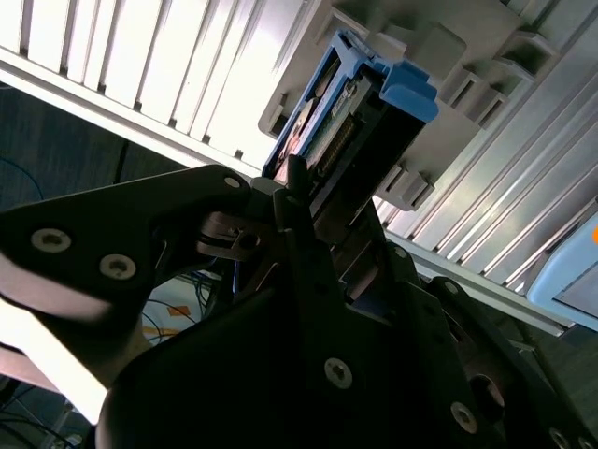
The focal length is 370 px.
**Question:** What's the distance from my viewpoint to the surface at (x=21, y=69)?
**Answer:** 0.385 m

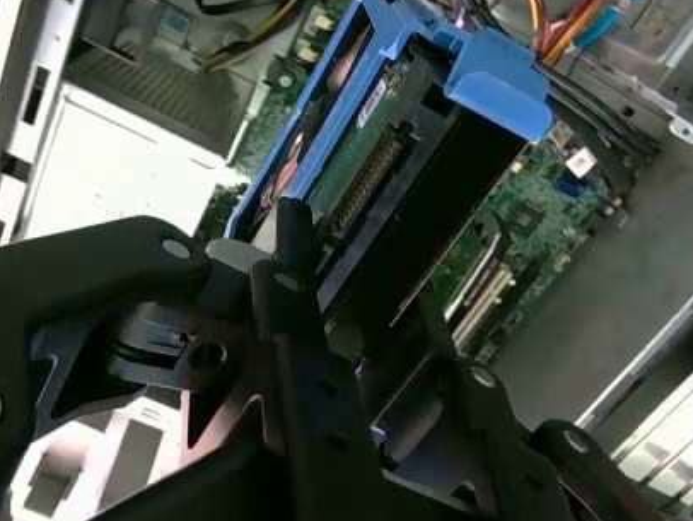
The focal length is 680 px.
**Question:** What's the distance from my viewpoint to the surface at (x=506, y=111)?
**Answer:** 0.121 m

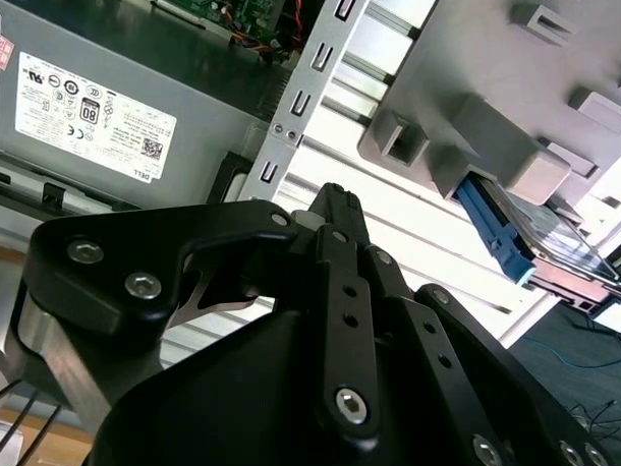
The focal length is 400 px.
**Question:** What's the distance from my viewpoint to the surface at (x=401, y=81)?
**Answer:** 0.337 m

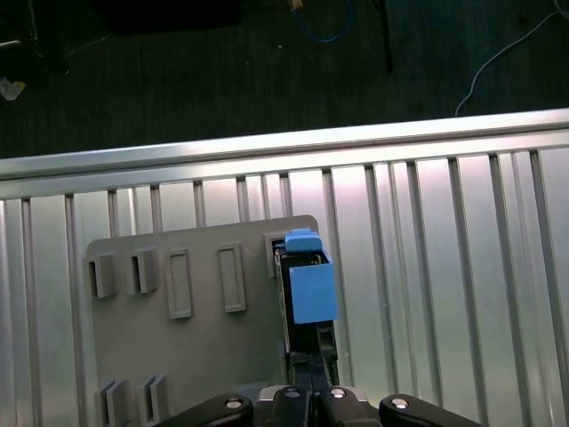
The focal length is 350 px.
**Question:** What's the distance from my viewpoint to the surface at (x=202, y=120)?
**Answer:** 1.150 m

